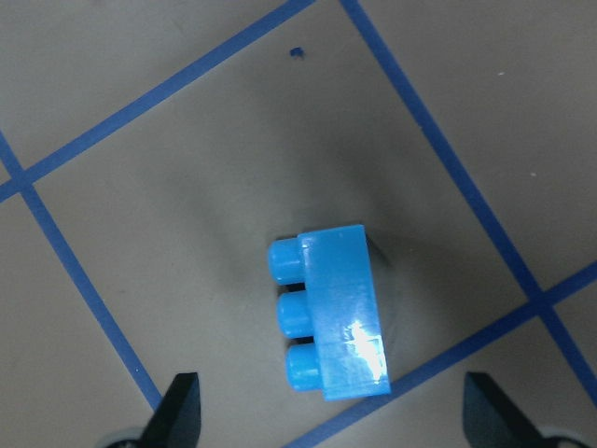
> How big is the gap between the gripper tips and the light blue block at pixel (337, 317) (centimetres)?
It measures 7 centimetres.
